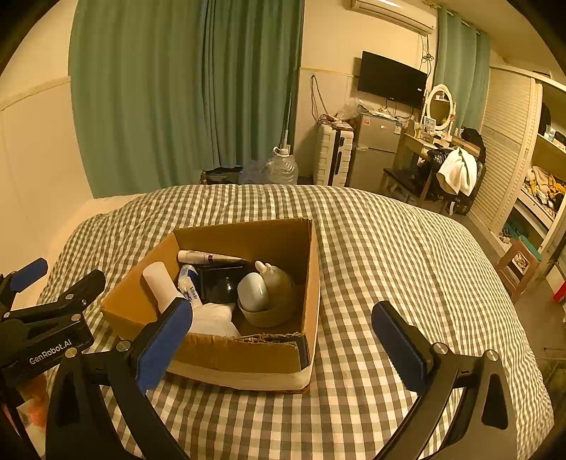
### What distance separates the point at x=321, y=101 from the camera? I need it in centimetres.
176.9

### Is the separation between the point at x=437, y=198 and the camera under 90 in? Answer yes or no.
Yes.

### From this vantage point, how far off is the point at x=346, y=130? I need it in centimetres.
157.2

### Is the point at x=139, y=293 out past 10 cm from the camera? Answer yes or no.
Yes.

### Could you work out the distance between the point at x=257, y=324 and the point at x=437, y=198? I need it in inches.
55.4

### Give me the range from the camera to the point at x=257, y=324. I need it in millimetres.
267

